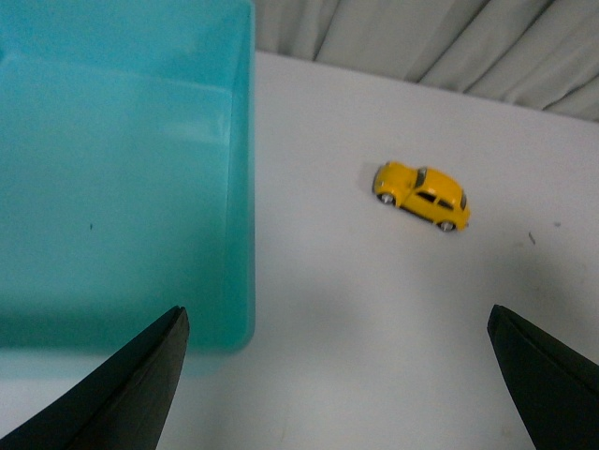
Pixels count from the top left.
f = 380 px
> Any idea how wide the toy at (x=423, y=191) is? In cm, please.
Around 4.7cm, I'd say.
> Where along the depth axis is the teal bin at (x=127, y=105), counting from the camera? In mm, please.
The depth is 361mm.
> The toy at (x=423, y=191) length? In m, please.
0.100m.
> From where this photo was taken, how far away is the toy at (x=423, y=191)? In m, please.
The camera is 0.369m from the toy at (x=423, y=191).
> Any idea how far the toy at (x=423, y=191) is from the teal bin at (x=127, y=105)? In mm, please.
About 302mm apart.
